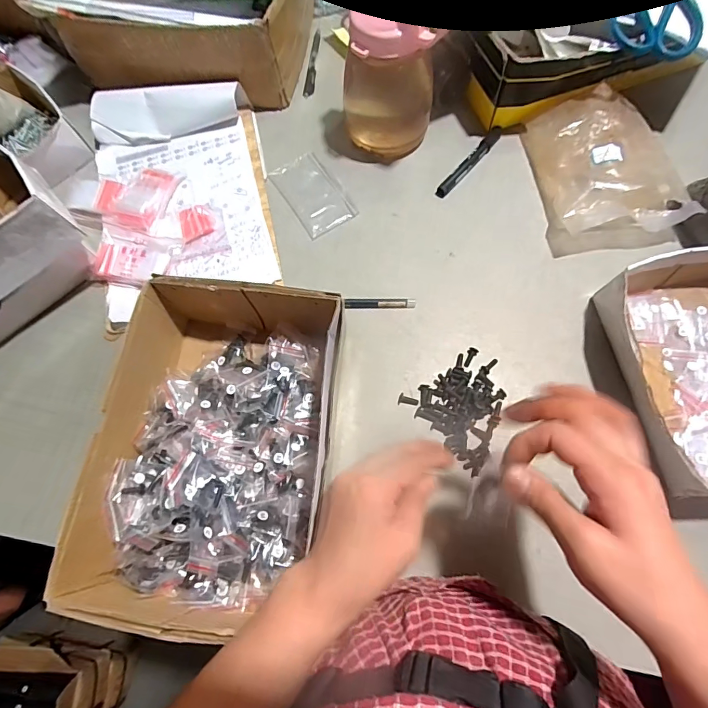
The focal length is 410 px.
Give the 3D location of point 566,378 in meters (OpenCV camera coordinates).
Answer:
(0.240, 0.028, 0.467)

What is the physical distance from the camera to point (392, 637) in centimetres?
29.5

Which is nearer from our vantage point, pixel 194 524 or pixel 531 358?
pixel 194 524

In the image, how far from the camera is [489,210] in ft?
1.78

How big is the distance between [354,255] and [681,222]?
0.41 meters

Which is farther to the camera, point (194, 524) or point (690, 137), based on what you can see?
point (690, 137)

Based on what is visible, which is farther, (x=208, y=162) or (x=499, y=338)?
(x=208, y=162)

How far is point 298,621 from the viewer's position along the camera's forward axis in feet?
0.91

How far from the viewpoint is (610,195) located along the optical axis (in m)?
0.51

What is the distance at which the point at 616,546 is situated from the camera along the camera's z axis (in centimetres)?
22.4

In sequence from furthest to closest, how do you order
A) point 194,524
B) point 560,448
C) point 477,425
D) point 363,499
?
1. point 477,425
2. point 194,524
3. point 363,499
4. point 560,448

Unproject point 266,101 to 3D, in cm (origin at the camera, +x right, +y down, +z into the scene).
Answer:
(-12.6, -36.5, 59.8)

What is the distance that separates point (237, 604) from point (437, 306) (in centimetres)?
37.7

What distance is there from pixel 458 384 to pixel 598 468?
22.5 cm

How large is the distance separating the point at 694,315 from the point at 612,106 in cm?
29.0

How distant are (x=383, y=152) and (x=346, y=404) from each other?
0.36m

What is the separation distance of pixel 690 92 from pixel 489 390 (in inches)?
22.05

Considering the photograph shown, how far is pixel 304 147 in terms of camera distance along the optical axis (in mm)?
591

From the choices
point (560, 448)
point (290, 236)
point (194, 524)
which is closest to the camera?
point (560, 448)

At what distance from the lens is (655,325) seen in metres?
0.48

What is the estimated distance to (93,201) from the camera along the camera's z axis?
54.4 centimetres

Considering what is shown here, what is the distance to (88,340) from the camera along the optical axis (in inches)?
20.29

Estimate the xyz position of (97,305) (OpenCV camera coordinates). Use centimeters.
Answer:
(-31.6, -5.9, 50.9)
